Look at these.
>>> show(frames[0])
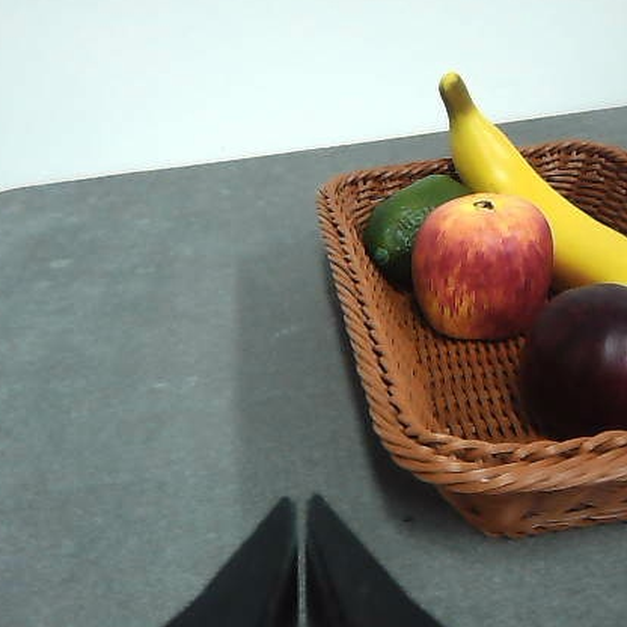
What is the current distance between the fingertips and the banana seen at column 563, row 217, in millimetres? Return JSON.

{"estimate_mm": 303}

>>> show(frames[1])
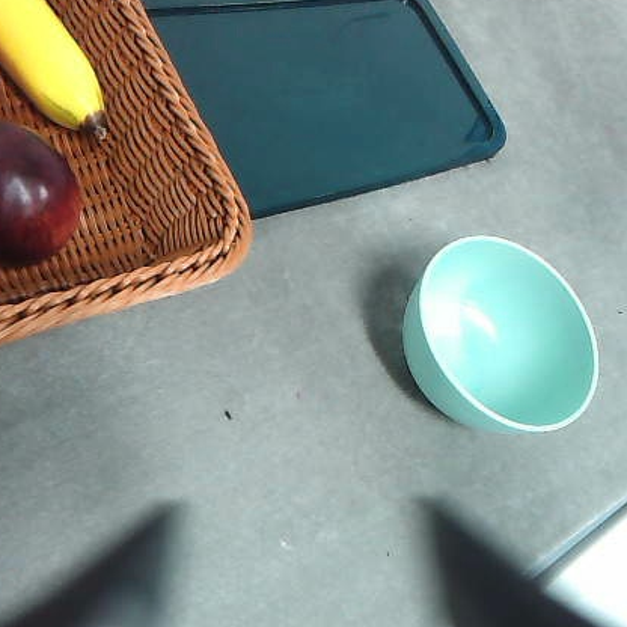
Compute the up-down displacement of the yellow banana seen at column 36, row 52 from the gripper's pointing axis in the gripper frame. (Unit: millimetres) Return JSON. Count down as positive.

{"down_mm": -91}

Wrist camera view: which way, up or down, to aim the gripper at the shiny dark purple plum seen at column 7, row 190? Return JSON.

{"estimate": "up"}

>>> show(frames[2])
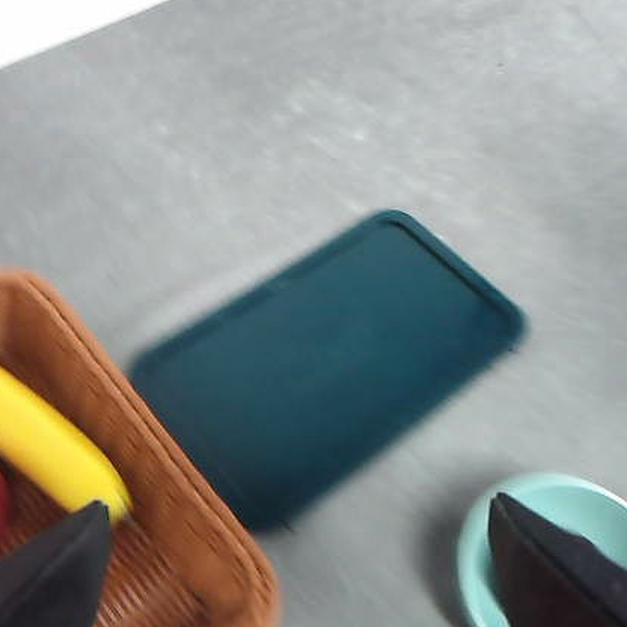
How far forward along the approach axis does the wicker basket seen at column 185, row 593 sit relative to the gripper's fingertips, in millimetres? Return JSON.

{"estimate_mm": 216}

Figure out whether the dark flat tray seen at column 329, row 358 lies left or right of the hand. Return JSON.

{"estimate": "right"}

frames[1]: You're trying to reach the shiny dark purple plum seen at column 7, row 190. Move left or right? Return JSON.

{"estimate": "left"}

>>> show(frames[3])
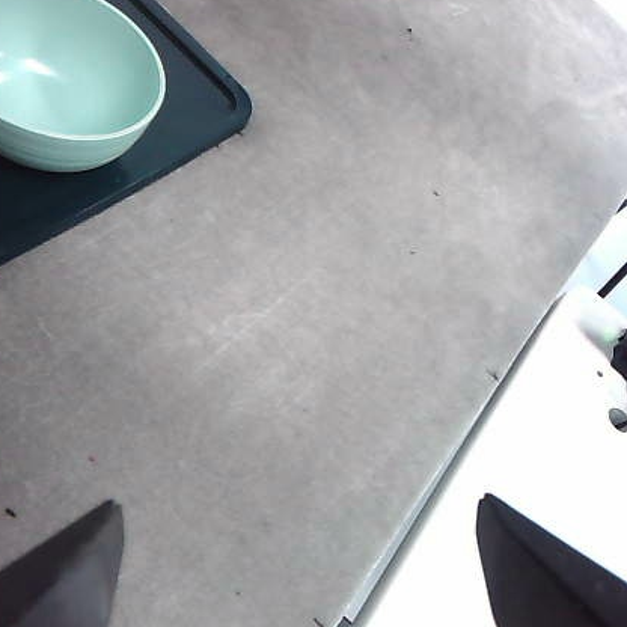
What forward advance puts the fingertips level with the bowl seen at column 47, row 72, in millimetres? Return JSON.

{"estimate_mm": 355}

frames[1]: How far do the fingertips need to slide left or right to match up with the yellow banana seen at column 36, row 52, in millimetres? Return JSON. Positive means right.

{"right_mm": -133}

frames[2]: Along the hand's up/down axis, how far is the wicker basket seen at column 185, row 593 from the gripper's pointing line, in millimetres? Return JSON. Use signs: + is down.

{"down_mm": 197}

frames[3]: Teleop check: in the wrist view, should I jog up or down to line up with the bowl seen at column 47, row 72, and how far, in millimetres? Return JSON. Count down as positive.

{"down_mm": -84}

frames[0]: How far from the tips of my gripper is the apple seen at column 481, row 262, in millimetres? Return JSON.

{"estimate_mm": 227}

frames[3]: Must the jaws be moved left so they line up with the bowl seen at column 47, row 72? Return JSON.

{"estimate": true}

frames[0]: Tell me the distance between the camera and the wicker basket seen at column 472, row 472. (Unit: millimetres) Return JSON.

{"estimate_mm": 210}

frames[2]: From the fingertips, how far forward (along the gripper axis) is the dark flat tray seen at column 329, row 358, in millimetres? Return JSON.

{"estimate_mm": 357}

